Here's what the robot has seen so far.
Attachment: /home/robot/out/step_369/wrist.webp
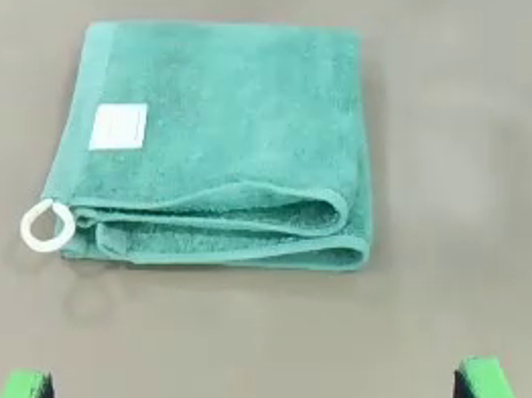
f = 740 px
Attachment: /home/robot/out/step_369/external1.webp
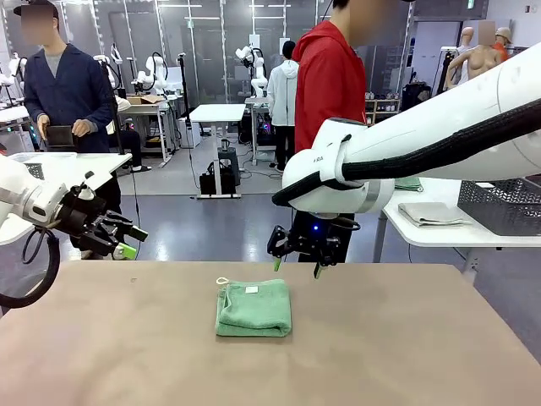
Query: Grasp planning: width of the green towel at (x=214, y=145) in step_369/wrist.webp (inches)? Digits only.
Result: 7.1
